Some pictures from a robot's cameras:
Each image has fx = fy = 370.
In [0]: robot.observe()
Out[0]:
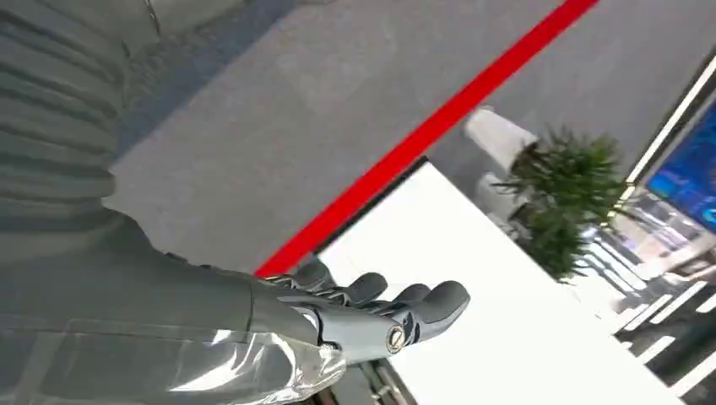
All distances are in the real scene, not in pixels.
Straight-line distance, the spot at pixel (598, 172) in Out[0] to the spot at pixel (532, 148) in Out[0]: 1.2 feet.
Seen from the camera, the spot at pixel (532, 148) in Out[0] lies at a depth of 7.3 feet.
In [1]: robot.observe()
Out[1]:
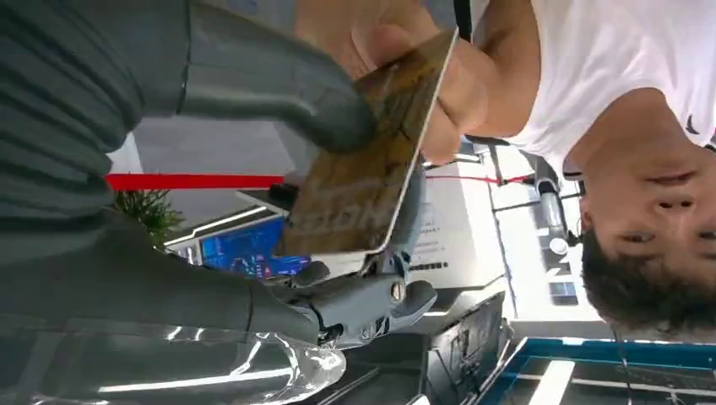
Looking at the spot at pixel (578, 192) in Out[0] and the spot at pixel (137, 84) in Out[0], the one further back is the spot at pixel (578, 192) in Out[0].
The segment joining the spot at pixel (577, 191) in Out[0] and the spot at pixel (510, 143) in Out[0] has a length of 1.5 feet.
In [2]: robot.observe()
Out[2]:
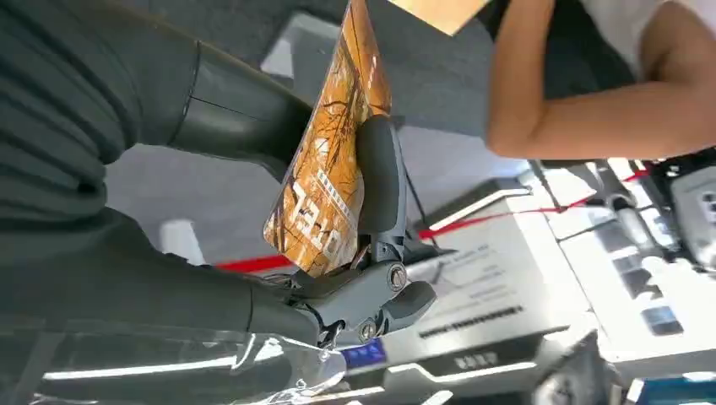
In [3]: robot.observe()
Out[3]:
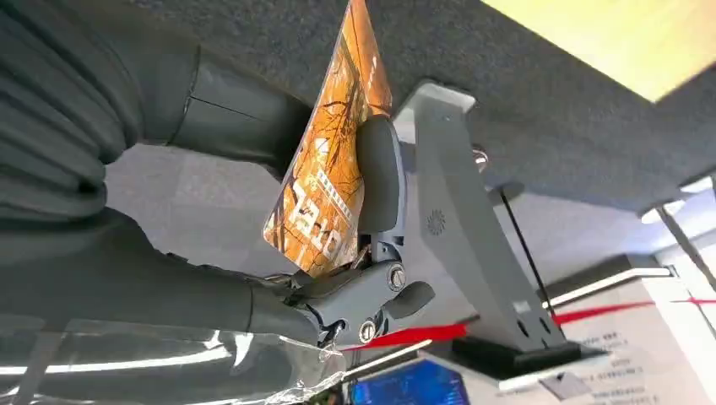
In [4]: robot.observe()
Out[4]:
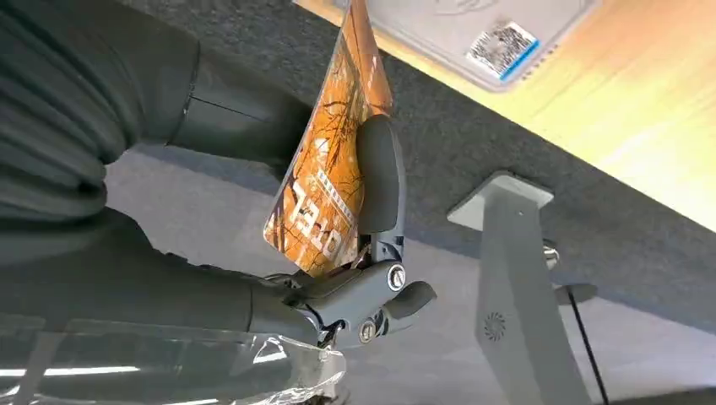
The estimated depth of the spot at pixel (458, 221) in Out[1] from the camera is 17.6 feet.
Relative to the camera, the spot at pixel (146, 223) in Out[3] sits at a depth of 6.1 feet.
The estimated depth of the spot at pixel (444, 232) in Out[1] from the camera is 17.9 feet.
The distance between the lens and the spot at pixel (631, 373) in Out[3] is 13.9 feet.
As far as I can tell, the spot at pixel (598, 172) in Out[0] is 6.5 feet from the camera.
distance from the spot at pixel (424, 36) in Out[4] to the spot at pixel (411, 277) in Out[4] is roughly 6.3 feet
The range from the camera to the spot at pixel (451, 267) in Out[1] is 17.7 feet.
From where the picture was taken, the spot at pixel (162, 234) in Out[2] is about 8.8 feet away.
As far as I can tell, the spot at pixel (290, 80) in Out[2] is 5.7 feet from the camera.
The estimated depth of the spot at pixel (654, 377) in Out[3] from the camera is 13.3 feet.
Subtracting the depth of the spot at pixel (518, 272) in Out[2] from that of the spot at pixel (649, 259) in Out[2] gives -11.4 feet.
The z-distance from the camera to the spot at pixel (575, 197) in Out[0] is 6.7 feet.
